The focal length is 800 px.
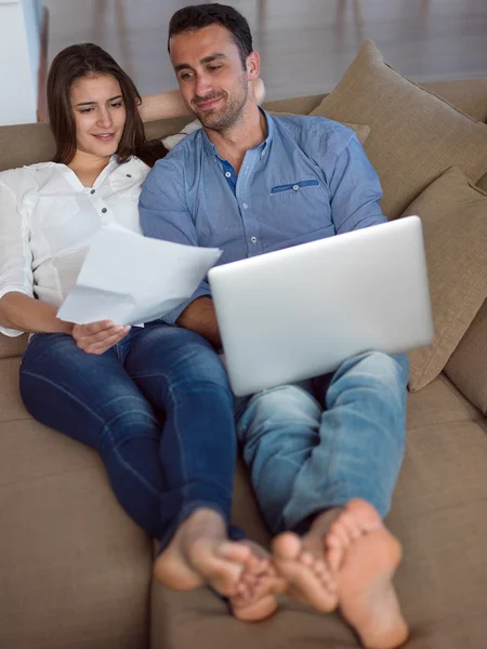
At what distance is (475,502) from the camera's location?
138 centimetres

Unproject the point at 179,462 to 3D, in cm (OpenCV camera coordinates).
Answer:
(-10, 22, 131)

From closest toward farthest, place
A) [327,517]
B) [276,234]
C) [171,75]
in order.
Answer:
[327,517]
[276,234]
[171,75]

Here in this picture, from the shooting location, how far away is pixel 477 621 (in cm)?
116

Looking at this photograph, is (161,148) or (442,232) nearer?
(442,232)

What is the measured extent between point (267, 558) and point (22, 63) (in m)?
2.88

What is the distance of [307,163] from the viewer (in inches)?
74.2

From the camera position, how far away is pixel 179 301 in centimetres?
151

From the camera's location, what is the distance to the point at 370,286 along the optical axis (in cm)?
137

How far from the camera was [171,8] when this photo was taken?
5855mm

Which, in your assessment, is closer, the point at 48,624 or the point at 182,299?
the point at 48,624

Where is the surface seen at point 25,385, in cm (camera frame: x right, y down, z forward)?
(-45, 12, 164)

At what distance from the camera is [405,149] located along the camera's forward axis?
200cm

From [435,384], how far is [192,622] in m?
0.79

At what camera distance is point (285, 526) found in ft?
4.18

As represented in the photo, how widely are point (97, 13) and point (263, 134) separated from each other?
432cm

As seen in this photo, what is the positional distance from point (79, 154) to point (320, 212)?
2.06 ft

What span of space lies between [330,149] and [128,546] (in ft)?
3.36

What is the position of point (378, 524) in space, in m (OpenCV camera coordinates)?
(0.19, 0.28, 1.12)

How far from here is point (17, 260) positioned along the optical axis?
1813 millimetres

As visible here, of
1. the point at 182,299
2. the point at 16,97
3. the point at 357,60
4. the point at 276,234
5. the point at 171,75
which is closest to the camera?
the point at 182,299

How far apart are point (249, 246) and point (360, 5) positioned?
4510 millimetres
